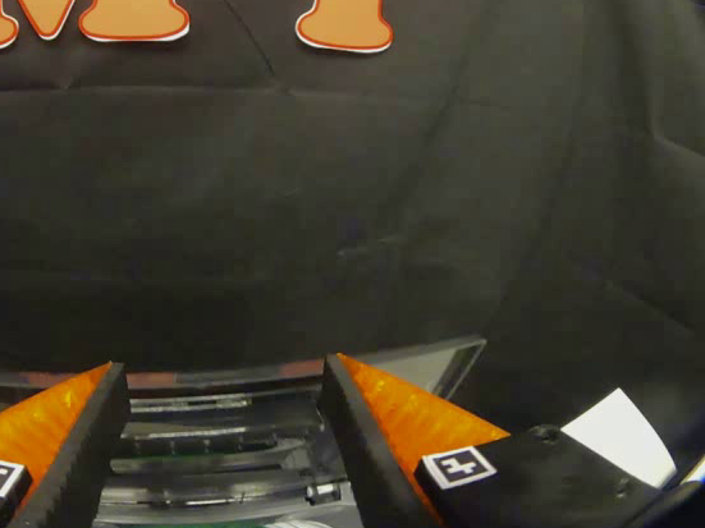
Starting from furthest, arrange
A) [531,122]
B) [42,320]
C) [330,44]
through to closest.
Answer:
[531,122] > [42,320] > [330,44]

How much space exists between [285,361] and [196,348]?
22.7cm

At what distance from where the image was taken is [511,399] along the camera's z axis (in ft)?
3.837

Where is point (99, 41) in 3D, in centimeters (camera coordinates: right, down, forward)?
(-34.3, -36.2, 41.9)

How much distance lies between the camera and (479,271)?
0.981m

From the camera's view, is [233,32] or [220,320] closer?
[233,32]

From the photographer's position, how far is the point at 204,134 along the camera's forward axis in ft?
1.913

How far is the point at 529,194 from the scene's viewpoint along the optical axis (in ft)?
2.999

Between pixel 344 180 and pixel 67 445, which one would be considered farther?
pixel 344 180

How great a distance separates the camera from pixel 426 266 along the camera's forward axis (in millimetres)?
924

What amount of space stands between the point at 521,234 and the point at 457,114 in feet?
1.331

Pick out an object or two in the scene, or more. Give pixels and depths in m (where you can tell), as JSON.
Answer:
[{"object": "black booth wall", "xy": [214, 215], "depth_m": 0.679}, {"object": "washing machine", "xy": [214, 495]}]

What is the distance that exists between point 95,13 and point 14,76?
6.68 inches

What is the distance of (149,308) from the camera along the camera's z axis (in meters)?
0.756

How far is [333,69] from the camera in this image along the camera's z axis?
0.598 meters

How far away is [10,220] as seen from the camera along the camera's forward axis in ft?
1.744

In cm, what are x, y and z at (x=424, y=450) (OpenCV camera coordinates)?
(2.3, 5.6, 9.7)

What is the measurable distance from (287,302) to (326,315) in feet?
0.365
